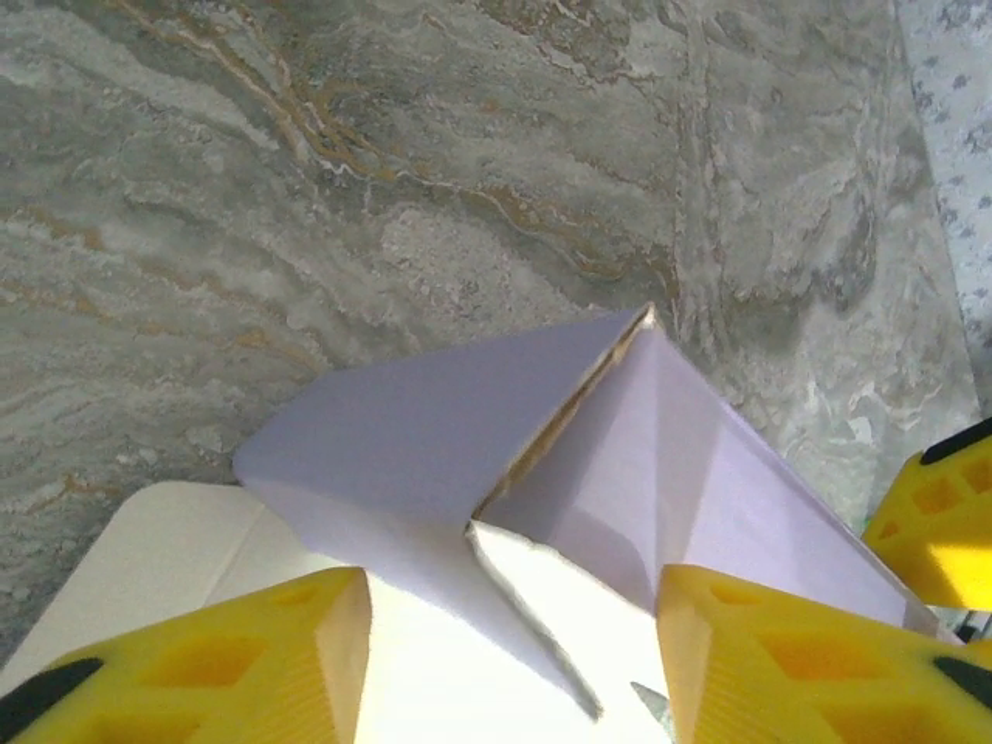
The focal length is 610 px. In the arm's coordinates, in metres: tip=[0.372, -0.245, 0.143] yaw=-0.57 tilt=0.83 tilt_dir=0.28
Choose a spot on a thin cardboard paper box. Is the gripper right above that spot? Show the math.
Thin cardboard paper box: pixel (577, 437)
Going straight down, the gripper lands at: (504, 599)
Gap right in the picture ≈ 0.009 m
Gap up in the picture ≈ 0.025 m
Picture right, in the arm's axes = (cos(yaw), sin(yaw)) = (cos(-0.57), sin(-0.57)) = (0.842, -0.540)
Picture up, in the arm's axes = (-sin(yaw), cos(yaw)) = (0.540, 0.842)
Move = gap right * picture right + gap up * picture up = 0.009 * (0.842, -0.540) + 0.025 * (0.540, 0.842) = (0.021, 0.016) m
New position = tip + move = (0.372, -0.245) + (0.021, 0.016) = (0.393, -0.229) m
Distance to move = sqrt(0.021^2 + 0.016^2) = 0.026 m
Lined up (within 0.02 m)? 0.026 >= 0.02, so no
